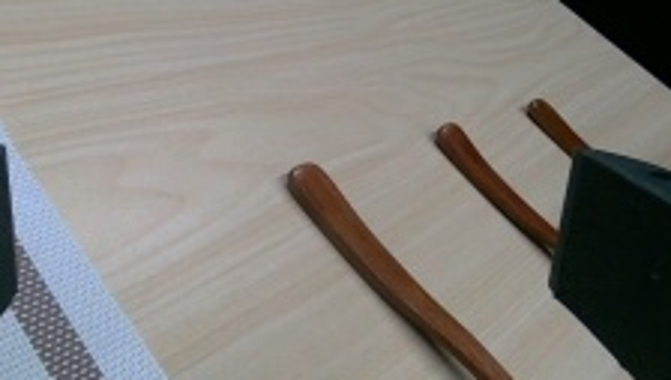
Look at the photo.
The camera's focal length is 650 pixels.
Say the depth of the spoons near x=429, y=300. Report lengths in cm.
22.6
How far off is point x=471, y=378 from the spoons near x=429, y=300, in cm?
2.7
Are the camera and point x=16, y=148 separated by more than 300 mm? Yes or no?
No
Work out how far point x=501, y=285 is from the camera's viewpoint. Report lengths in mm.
265
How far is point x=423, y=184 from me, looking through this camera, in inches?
11.2
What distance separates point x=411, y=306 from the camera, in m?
0.221
